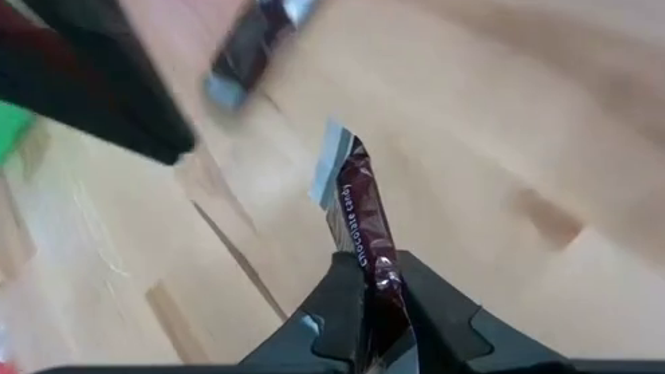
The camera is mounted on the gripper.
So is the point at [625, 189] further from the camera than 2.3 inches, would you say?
yes
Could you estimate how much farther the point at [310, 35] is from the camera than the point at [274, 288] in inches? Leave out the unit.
1.2
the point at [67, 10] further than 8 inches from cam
no
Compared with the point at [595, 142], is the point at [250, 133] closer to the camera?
no
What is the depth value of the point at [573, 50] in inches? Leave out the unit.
5.3
